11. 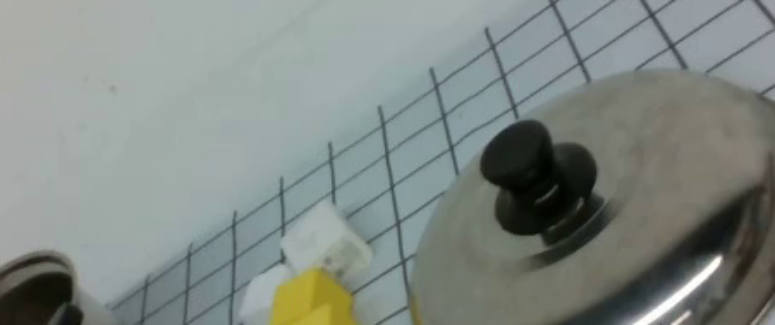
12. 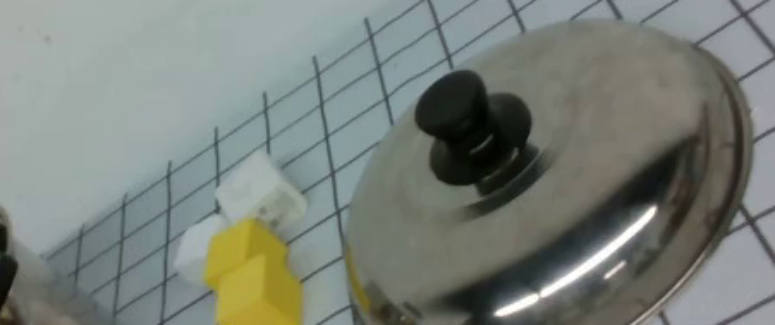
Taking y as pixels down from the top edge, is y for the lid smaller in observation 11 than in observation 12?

no

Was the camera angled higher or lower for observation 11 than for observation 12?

higher

